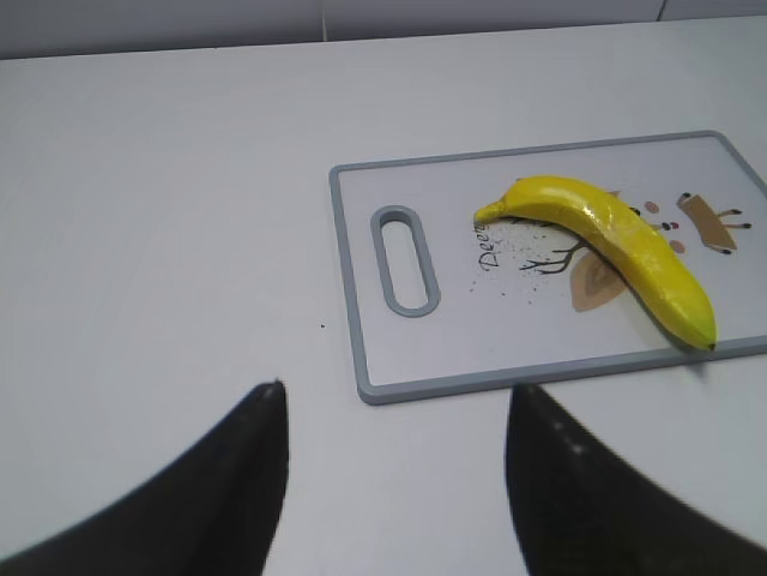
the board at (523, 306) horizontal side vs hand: Right
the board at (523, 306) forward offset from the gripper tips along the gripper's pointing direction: 0.279 m
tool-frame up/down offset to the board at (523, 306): 0.096 m down
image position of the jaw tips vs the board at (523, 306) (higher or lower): Lower
